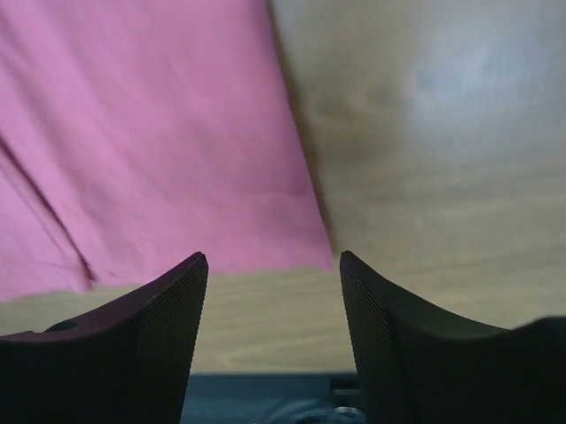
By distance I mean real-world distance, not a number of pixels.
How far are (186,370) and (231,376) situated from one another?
18.3 centimetres

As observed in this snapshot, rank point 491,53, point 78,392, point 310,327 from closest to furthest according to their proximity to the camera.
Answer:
point 78,392 → point 491,53 → point 310,327

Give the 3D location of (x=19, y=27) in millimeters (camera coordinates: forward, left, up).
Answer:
(152, 114, 80)

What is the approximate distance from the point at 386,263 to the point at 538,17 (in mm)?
123

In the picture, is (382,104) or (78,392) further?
(382,104)

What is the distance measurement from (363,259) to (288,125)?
0.276ft

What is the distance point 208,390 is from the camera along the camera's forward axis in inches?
11.86

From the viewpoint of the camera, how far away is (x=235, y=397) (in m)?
0.300

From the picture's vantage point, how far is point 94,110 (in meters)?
0.168

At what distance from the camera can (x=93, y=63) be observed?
155mm

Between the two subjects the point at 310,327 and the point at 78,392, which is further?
the point at 310,327

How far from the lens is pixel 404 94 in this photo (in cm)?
14.0

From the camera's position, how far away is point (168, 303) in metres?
0.101

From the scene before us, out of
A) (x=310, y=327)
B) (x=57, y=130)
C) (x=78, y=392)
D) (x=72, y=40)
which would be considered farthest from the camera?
(x=310, y=327)

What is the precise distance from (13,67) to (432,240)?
0.218m

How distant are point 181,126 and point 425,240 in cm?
13.3

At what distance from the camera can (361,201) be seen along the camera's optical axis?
0.171 m

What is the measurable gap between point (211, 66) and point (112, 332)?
114mm

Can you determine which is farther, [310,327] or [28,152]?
[310,327]

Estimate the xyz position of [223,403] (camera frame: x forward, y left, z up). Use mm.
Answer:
(309, 53, -170)

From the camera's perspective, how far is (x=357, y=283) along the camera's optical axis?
0.113 m

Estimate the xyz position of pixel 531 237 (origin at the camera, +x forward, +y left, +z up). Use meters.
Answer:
(0.167, -0.120, -0.012)

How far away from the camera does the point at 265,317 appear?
9.16 inches
